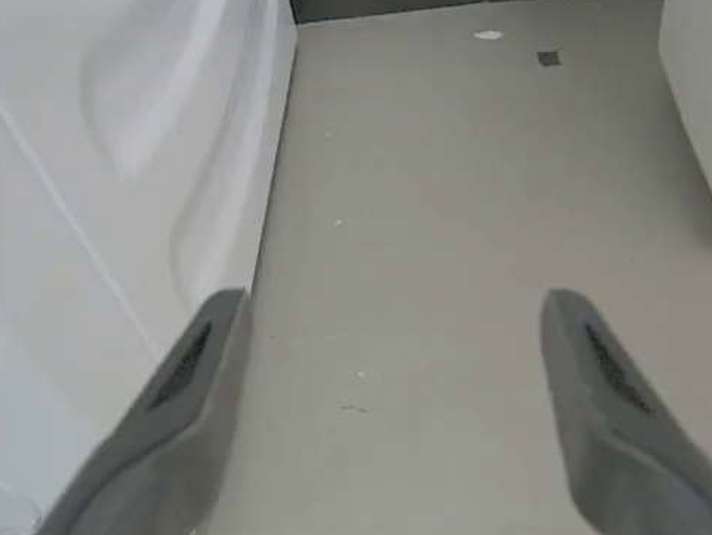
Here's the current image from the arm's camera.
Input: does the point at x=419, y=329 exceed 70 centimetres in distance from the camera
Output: nope
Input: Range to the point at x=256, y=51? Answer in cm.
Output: approximately 54.6 centimetres
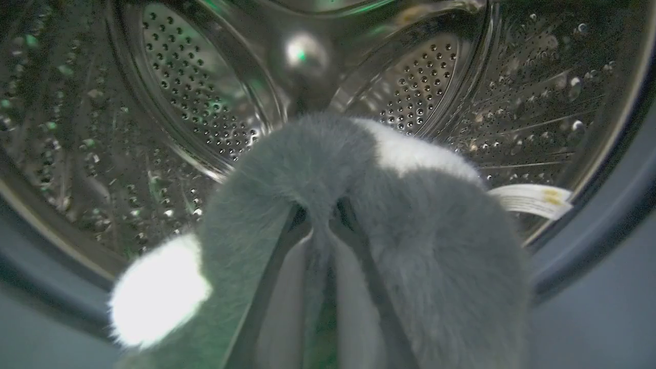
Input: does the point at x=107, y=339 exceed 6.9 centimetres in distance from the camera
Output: yep
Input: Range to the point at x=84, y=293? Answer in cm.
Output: approximately 14.5 centimetres
